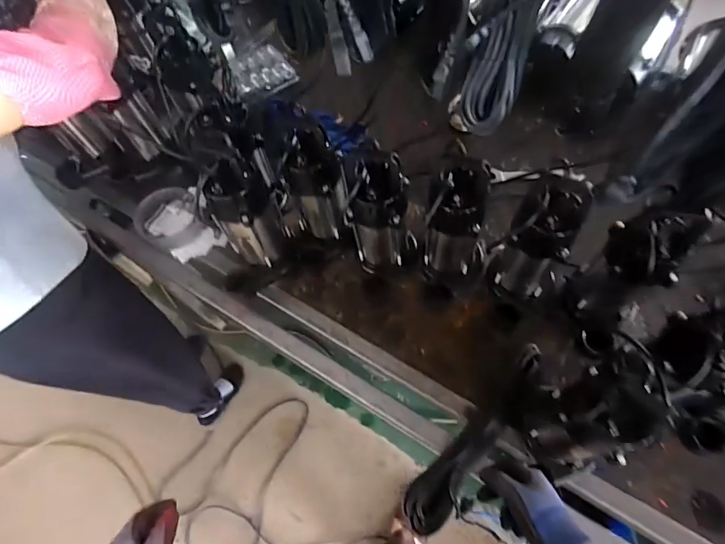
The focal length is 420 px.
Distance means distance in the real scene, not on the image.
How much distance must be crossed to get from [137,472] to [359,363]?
1.12 meters

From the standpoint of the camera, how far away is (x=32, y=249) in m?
0.76

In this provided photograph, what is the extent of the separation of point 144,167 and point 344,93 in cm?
48.5

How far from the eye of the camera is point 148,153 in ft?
3.11

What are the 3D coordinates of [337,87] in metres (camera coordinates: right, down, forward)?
(-0.057, -0.446, 1.043)

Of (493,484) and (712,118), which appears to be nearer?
(712,118)

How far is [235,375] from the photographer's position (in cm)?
154.7

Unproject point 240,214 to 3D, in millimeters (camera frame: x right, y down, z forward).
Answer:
(-187, -87, 666)

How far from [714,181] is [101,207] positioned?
120.4 cm

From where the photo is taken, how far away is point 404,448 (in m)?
1.38

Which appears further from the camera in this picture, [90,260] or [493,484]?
[90,260]

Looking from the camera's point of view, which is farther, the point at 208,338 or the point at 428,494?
the point at 208,338

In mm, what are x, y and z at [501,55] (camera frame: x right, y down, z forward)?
(150, -231, 449)

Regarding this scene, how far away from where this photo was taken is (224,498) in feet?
4.51

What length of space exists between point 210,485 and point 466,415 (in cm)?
109.1

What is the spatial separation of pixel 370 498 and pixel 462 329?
894mm

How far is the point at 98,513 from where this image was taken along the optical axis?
1.42 m

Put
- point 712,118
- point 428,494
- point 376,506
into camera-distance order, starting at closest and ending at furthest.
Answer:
point 712,118 < point 428,494 < point 376,506

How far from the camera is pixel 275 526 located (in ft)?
4.38

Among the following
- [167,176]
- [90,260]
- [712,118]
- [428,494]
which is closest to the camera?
[712,118]

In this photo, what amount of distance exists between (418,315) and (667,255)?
0.42m

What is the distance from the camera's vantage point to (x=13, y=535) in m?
1.57

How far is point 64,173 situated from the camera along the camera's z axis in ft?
3.09
